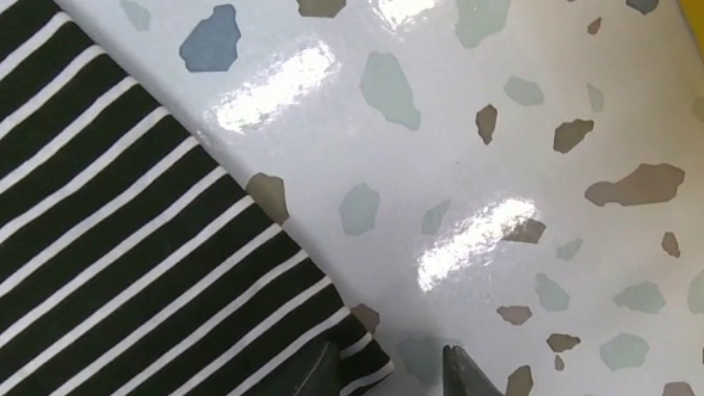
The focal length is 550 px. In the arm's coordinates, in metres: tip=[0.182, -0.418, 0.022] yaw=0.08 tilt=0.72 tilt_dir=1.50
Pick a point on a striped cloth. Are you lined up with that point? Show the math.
Striped cloth: pixel (135, 294)
Where the gripper would land if lowered vertically: (387, 350)
Error right in the image ≈ -0.067 m
Error up in the image ≈ 0.018 m
Image right, in the arm's axes = (cos(yaw), sin(yaw)) = (cos(0.08), sin(0.08)) = (0.997, 0.080)
Image up, in the arm's axes = (-sin(yaw), cos(yaw)) = (-0.080, 0.997)
Move = error right × image right + error up × image up = -0.067 × (0.997, 0.080) + 0.018 × (-0.080, 0.997) = (-0.068, 0.013) m
New position = tip + move = (0.182, -0.418) + (-0.068, 0.013) = (0.114, -0.405) m
Length of the move = √((-0.068)² + 0.013²) = 0.069 m
Lined up (within 0.02 m)? 0.069 ≥ 0.02, so no
